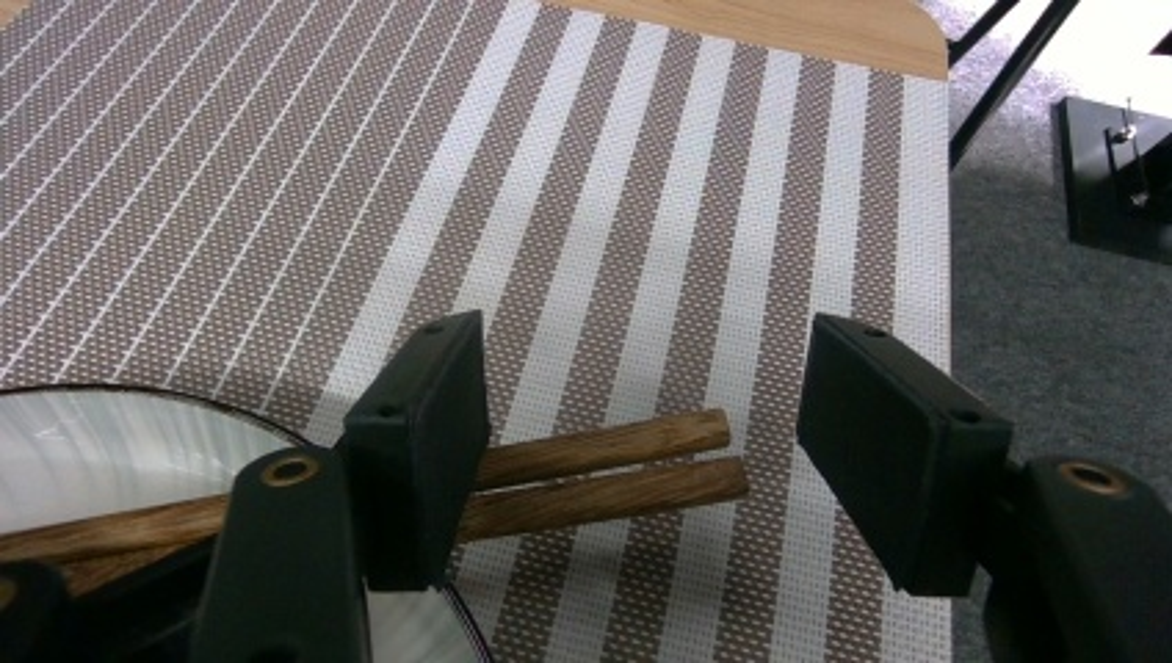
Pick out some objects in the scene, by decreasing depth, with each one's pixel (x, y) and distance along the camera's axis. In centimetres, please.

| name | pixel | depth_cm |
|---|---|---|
| black metal bracket | [1115, 161] | 96.5 |
| striped woven placemat | [250, 205] | 16.6 |

